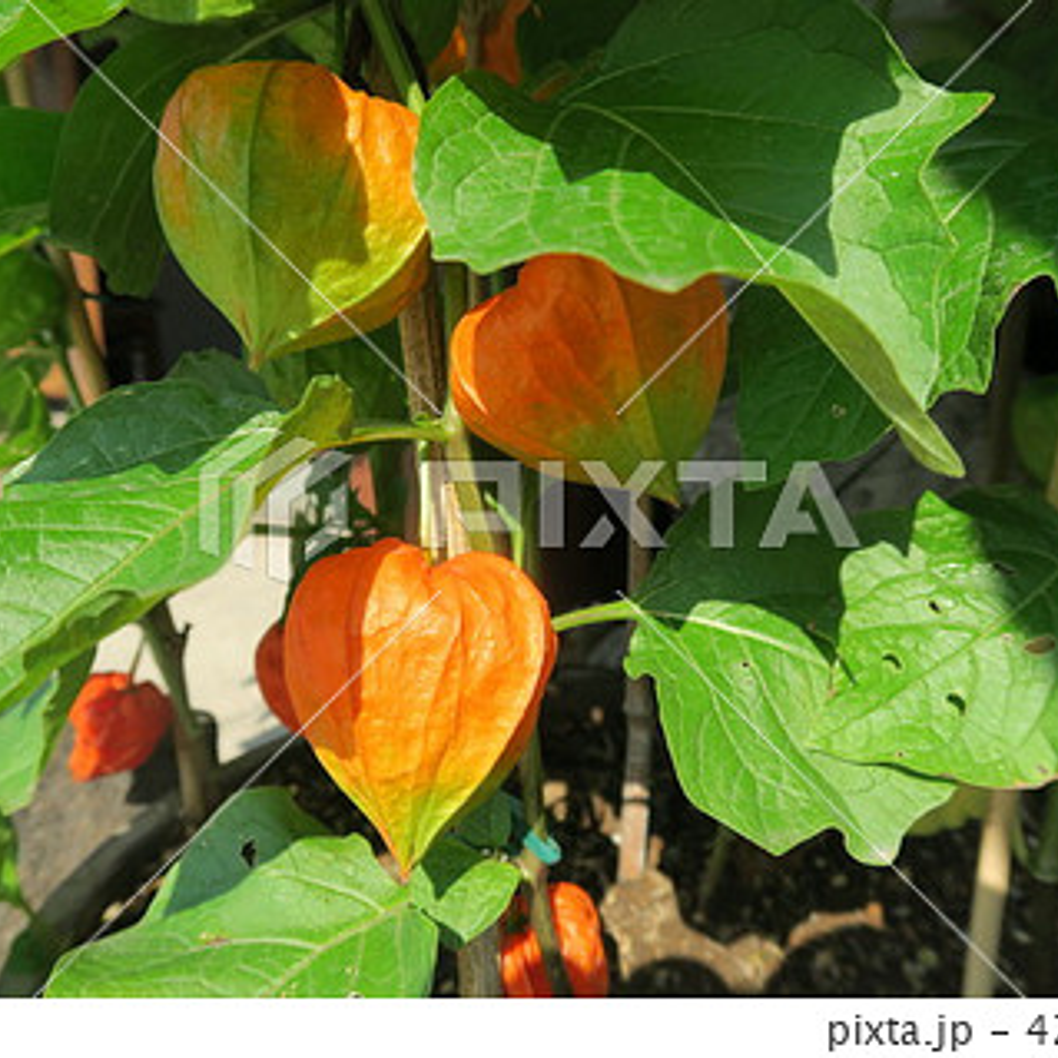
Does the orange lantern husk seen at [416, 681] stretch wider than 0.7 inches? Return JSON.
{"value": true}
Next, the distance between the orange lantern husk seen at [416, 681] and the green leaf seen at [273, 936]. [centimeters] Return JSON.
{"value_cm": 7.0}
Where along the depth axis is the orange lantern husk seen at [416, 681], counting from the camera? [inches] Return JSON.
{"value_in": 8.1}
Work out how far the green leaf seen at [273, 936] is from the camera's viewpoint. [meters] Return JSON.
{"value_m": 0.239}
